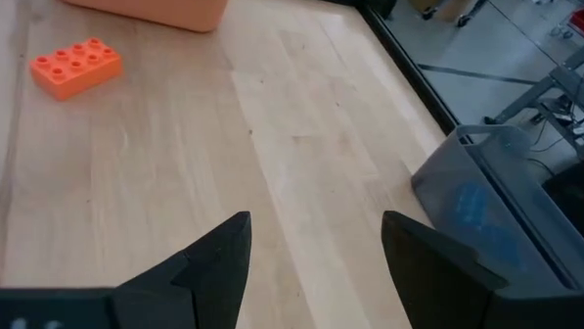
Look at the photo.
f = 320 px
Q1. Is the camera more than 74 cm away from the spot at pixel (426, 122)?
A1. nope

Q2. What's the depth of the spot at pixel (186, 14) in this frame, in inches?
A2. around 13.8 in

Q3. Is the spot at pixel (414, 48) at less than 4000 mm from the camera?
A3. yep

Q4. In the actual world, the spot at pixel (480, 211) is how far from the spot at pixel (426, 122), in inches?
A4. around 7.8 in

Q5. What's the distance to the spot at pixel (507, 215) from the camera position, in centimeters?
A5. around 27.1 cm

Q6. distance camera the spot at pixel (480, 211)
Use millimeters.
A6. around 293 mm

